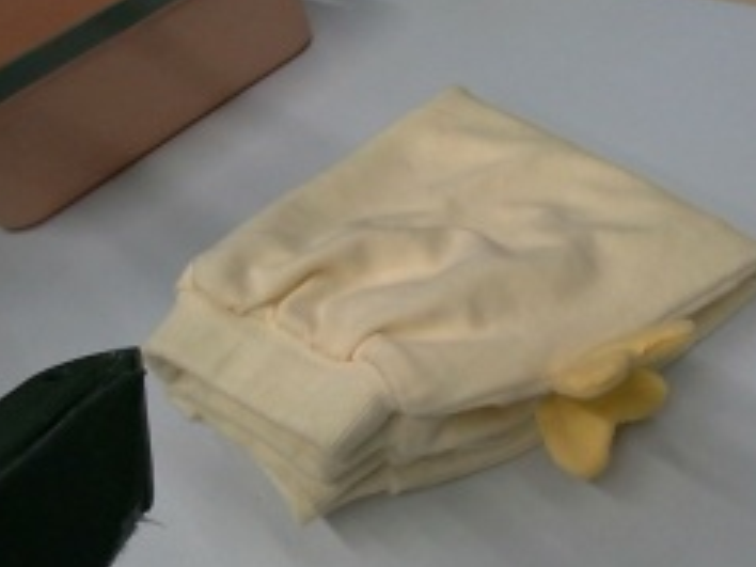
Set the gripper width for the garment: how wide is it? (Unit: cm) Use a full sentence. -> The span of the garment from edge to edge is 18.5 centimetres.
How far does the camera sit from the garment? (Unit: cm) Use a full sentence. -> The garment appears at a camera distance of 21.8 centimetres.
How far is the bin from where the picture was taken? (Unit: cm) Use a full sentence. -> The camera is separated from the bin by 39.1 centimetres.
